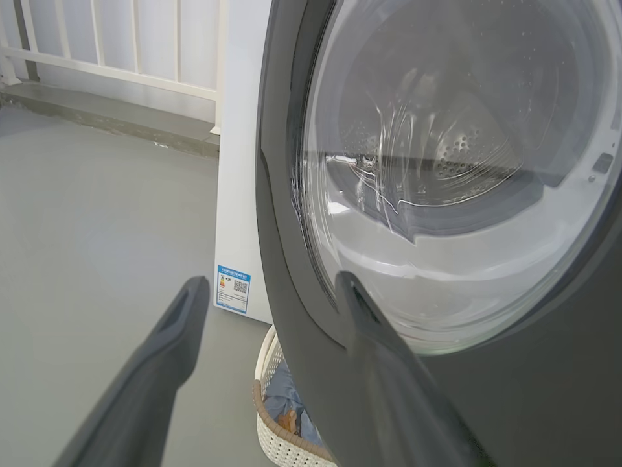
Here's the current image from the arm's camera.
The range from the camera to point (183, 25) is 106.6 cm.
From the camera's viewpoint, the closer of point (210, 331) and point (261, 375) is point (261, 375).
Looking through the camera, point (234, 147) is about 43.6 cm away.
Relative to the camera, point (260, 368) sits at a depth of 41.1 cm.
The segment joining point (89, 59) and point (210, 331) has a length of 123.1 cm.
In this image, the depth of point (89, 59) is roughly 114.1 cm.
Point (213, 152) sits 116.5 cm from the camera.
